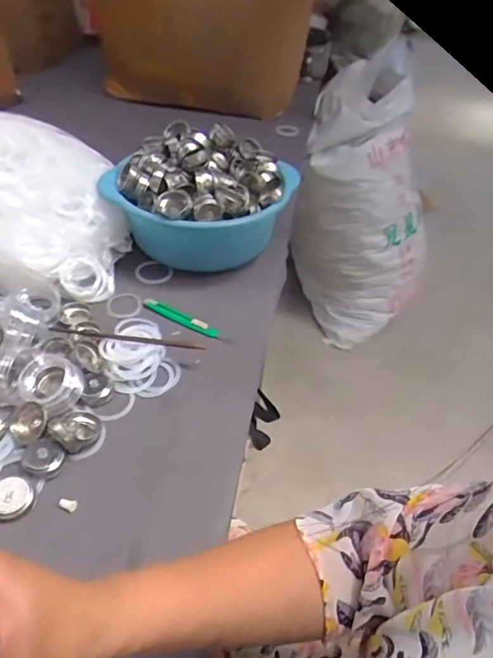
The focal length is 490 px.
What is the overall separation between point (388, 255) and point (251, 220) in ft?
3.164

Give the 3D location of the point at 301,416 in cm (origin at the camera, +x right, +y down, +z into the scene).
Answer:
(16.3, 26.1, 144.6)

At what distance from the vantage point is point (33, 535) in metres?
0.488

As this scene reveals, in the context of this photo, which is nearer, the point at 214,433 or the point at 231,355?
the point at 214,433

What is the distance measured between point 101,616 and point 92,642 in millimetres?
13

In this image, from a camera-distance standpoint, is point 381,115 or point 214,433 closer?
point 214,433

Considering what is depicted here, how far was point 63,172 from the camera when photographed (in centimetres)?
75.1

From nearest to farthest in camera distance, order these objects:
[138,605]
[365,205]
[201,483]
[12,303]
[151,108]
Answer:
[138,605] → [201,483] → [12,303] → [151,108] → [365,205]

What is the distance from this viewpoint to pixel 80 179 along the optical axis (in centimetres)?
75.0

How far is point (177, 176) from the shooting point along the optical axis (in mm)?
726

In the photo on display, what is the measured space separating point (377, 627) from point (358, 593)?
28 mm

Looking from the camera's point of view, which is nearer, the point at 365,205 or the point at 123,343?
the point at 123,343

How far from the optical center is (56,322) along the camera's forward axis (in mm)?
672

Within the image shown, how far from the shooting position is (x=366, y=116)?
131.5 centimetres

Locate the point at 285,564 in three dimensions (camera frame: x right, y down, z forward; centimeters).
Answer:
(2.6, 15.4, 31.9)

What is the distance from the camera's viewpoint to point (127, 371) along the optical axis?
2.009ft

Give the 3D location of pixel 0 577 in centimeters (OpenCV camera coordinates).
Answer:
(-11.3, 11.4, 22.4)

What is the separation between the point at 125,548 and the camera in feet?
1.684

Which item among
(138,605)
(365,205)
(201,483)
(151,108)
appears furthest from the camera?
(365,205)

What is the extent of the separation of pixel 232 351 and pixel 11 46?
1.103 m

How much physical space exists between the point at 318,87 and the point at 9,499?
1661 mm

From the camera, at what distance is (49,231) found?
0.686 metres
